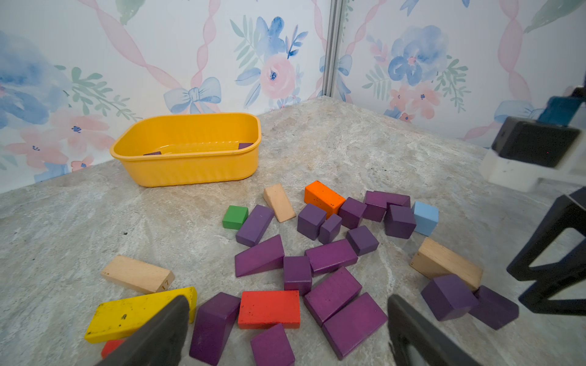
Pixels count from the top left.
If a caption for this image read 'the purple bar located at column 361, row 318 is on the left, the yellow block located at column 121, row 315 is on the right', would the caption contain an error?
(A) yes (B) no
Answer:
A
If the image were flipped only top to bottom, which side of the purple bar would the yellow block located at column 121, row 315 be on, right or left?
(A) right (B) left
Answer:
B
